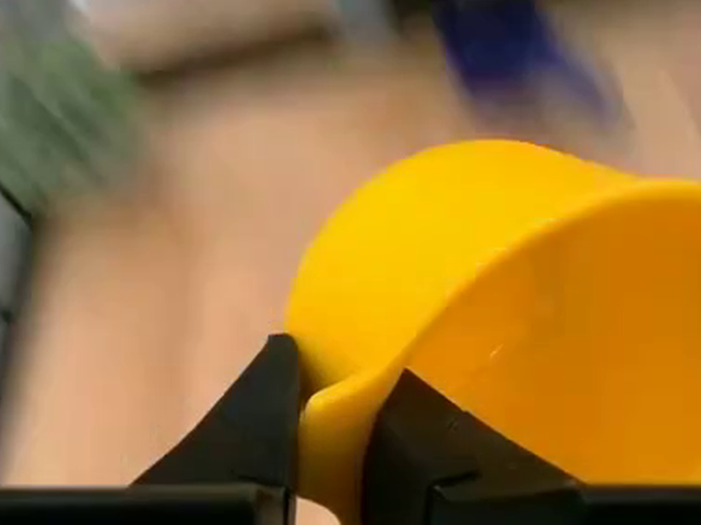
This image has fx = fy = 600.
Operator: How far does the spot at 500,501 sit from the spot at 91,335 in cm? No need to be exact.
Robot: 48
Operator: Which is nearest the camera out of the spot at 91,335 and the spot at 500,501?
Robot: spot at 500,501
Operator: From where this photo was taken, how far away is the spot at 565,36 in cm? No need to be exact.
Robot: 51
